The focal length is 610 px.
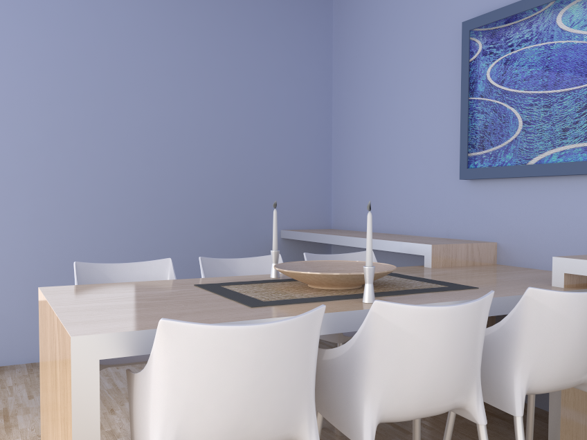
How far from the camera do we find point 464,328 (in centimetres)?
176

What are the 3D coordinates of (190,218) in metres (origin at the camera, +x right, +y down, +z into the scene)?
(-0.75, -0.01, 4.48)

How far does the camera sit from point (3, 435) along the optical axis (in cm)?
278

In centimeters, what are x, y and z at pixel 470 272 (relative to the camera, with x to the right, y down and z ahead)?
(87, 26, 300)

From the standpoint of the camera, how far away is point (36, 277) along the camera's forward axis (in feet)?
13.2

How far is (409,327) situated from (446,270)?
1437 mm

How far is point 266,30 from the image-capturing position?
471 centimetres

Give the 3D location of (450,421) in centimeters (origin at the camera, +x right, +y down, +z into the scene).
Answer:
(59, 75, 227)

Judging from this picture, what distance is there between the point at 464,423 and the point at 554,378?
1004 millimetres

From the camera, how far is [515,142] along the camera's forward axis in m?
3.18

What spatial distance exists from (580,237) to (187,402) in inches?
87.1

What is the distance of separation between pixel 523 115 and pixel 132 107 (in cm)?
257

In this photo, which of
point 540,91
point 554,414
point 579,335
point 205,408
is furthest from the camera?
point 540,91

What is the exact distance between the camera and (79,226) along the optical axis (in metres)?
4.14

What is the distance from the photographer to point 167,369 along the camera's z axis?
4.70 ft

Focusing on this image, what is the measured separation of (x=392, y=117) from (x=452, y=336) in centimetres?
273

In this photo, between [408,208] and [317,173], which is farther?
[317,173]

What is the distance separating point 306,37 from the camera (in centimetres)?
487

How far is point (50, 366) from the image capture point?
2.04 meters

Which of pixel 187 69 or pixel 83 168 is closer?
pixel 83 168

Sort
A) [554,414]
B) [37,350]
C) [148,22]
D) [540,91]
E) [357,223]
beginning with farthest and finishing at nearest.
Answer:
[357,223] → [148,22] → [37,350] → [540,91] → [554,414]

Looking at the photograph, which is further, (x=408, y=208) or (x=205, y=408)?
(x=408, y=208)

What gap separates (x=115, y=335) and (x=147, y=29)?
3.20m
